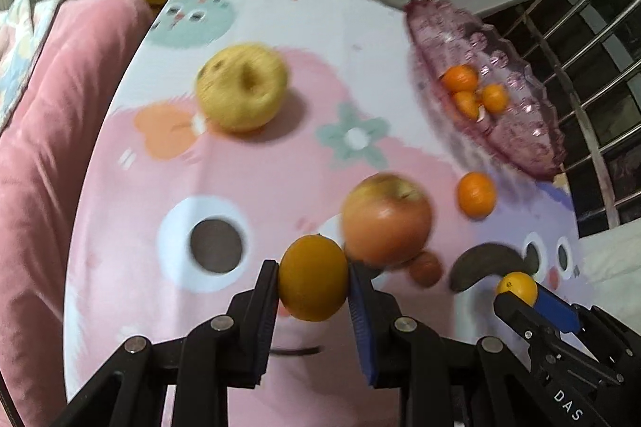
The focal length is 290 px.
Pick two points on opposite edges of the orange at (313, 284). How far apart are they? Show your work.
Physical size ≈ 3.5 cm
Edges: (313, 234), (313, 322)
Apparent size = 322 - 234 = 88 px
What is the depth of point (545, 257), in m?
0.285
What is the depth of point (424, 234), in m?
0.184
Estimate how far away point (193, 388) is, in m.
0.049
